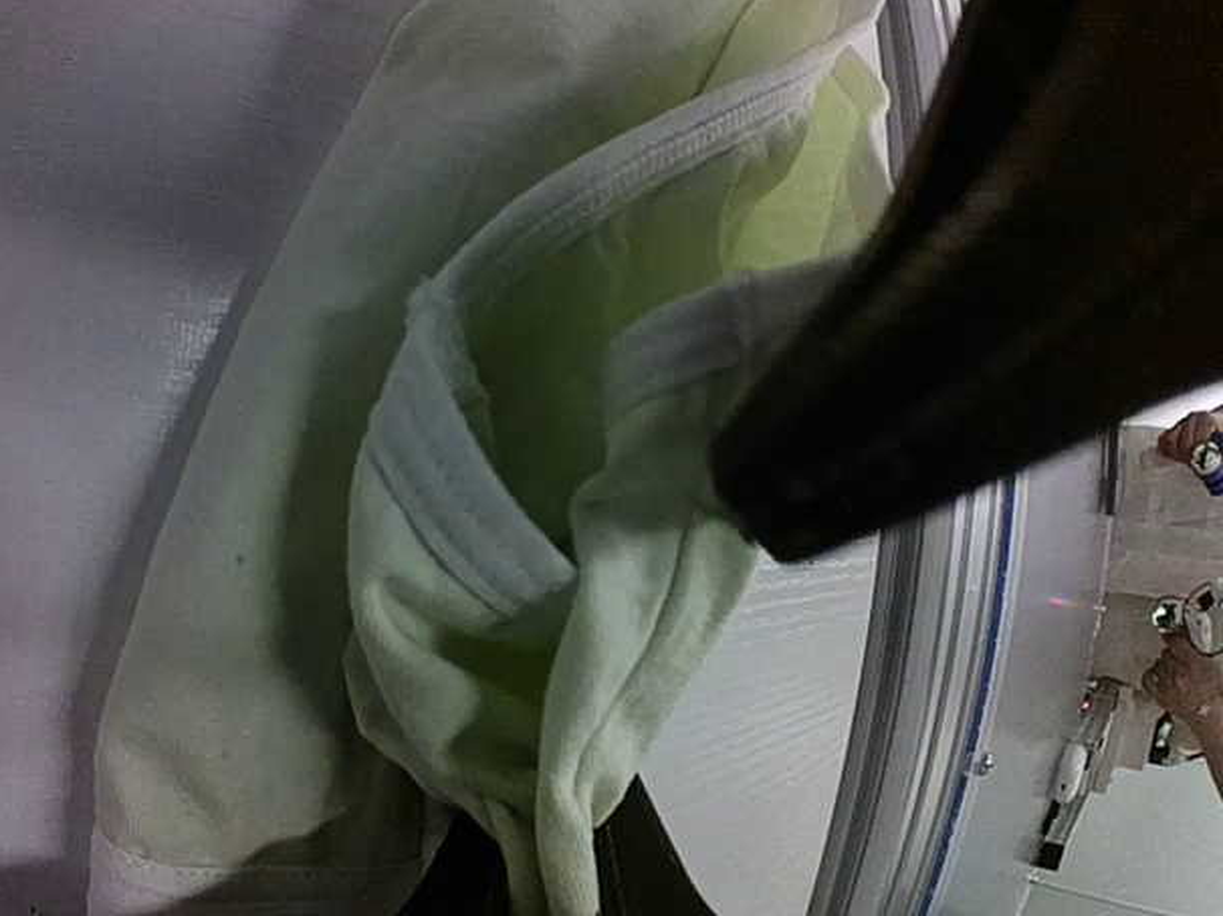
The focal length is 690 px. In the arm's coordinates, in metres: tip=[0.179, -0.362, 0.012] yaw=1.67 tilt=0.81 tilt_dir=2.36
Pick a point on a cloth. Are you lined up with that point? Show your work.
Cloth: pixel (243, 789)
Where the gripper would land if lowered straight down: (524, 756)
Error right in the image ≈ -0.045 m
Error up in the image ≈ 0.009 m, ignoring height (the point only appears below the landing spot because of the viewpoint)
Image right, in the arm's axes = (cos(yaw), sin(yaw)) = (cos(1.67), sin(1.67)) = (-0.099, 0.995)
Image up, in the arm's axes = (-sin(yaw), cos(yaw)) = (-0.995, -0.099)
Move = error right × image right + error up × image up = -0.045 × (-0.099, 0.995) + 0.009 × (-0.995, -0.099) = (-0.004, -0.046) m
New position = tip + move = (0.179, -0.362) + (-0.004, -0.046) = (0.175, -0.408) m
Distance to move = √((-0.004)² + (-0.046)²) = 0.046 m
Lined up (within 0.02 m)? 0.046 ≥ 0.02, so no
